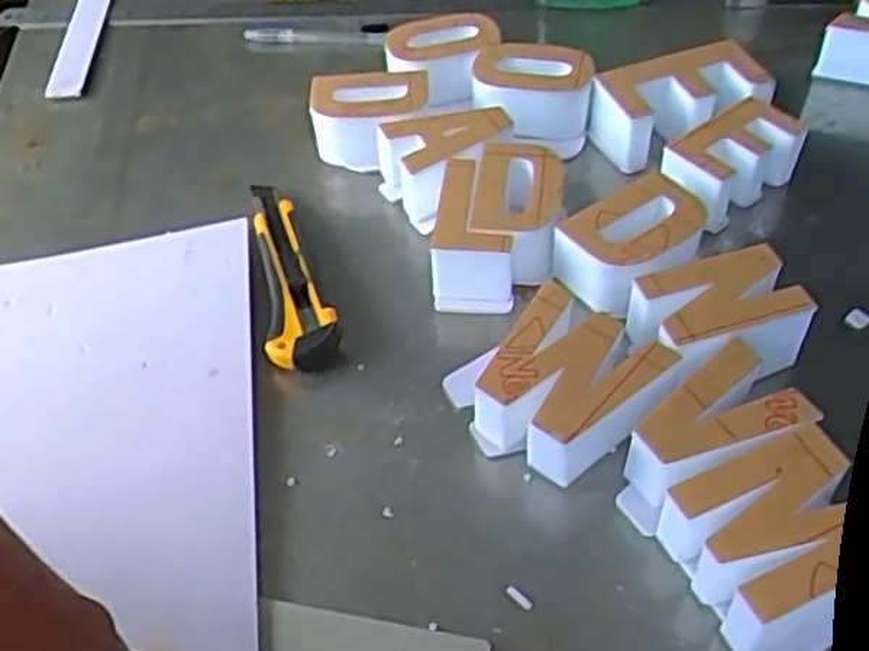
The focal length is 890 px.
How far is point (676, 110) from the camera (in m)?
0.616
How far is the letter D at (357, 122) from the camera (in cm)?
62.8
